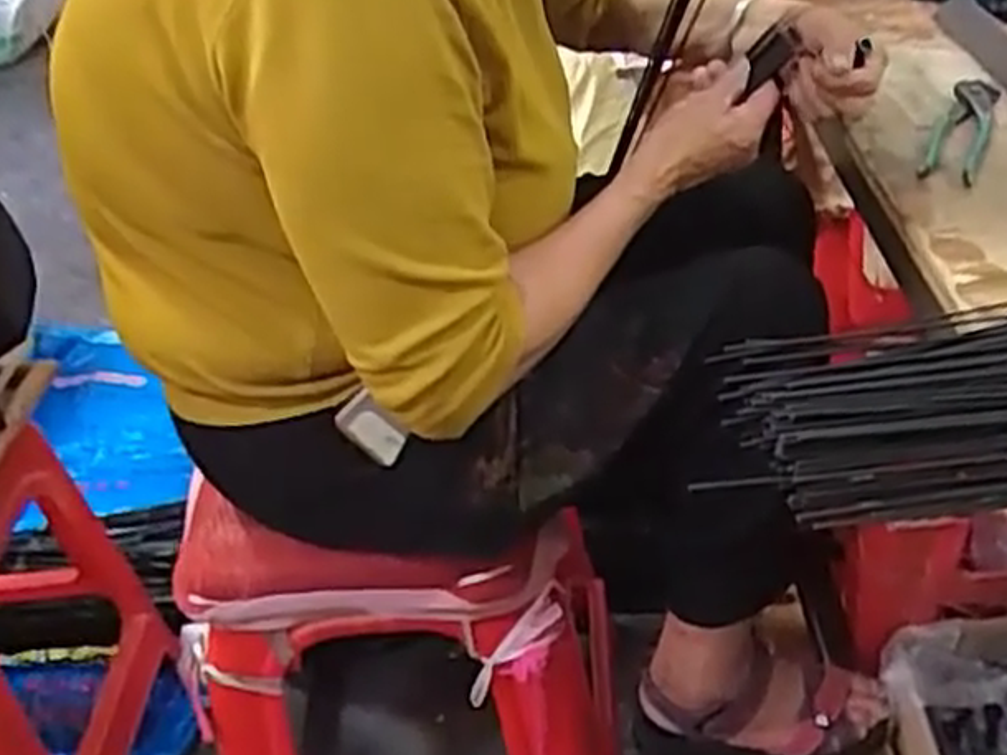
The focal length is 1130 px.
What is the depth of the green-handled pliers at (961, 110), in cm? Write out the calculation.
Edge pixels: (995, 84), (962, 184)
Physical span parallel to the image plane: about 8.0 cm
Span in the image = sqrt((995 - 962)^2 + (184 - 84)^2) = 105 px
Depth = focal length * physical span / span in the image = 1130 * 8.0 / 105 = 86.1 cm
